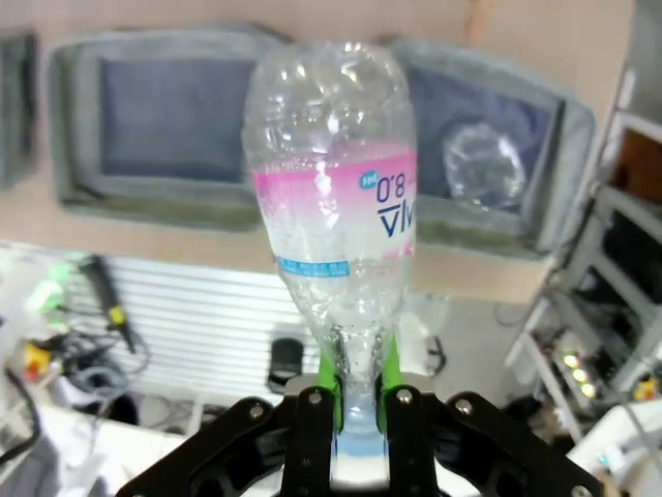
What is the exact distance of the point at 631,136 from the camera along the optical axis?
1208 mm

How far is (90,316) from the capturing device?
0.738 meters

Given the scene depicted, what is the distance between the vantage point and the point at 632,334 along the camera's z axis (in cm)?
145.1

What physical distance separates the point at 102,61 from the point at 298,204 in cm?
44.1

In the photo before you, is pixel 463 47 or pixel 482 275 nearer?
pixel 463 47

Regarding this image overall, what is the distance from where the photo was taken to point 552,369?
189.7 cm

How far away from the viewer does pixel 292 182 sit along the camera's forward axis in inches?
3.67

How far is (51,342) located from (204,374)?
0.422 metres

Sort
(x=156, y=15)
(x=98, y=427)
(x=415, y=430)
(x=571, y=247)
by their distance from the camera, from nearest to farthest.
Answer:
1. (x=415, y=430)
2. (x=156, y=15)
3. (x=98, y=427)
4. (x=571, y=247)

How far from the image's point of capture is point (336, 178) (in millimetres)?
91

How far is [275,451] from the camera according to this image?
10.0 centimetres

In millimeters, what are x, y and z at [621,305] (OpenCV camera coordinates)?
(1483, 232, 1489)

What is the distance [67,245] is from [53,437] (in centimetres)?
78.5

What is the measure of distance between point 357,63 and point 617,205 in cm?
165.7

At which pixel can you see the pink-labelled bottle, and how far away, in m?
[336,207], 0.094 m

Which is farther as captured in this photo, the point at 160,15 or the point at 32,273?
the point at 32,273

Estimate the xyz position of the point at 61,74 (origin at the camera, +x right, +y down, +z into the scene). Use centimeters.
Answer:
(-31.0, -21.7, 32.7)

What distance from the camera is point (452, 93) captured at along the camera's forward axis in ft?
1.338
